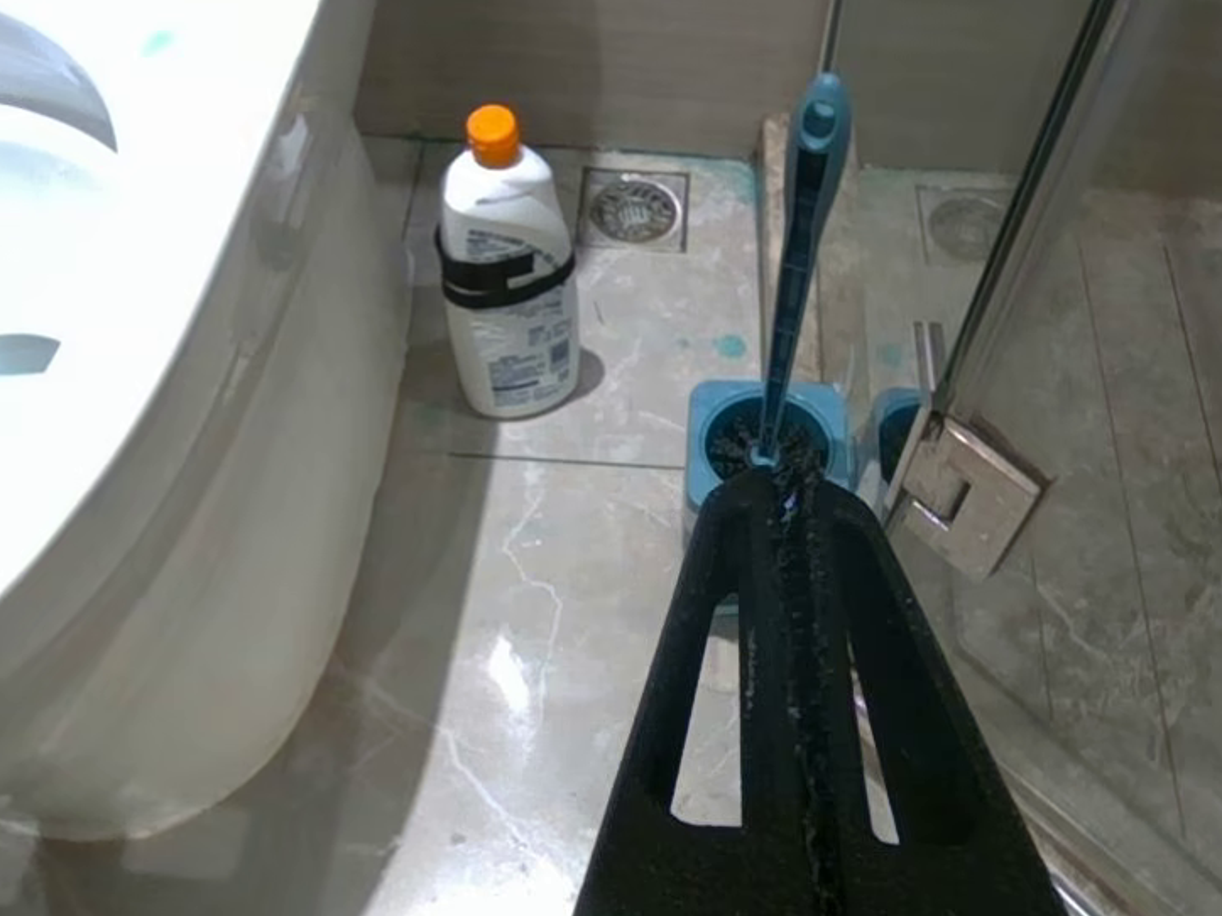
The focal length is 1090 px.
The true width of the small white orange-capped cleaner bottle located at (502,279) is ninety millimetres.
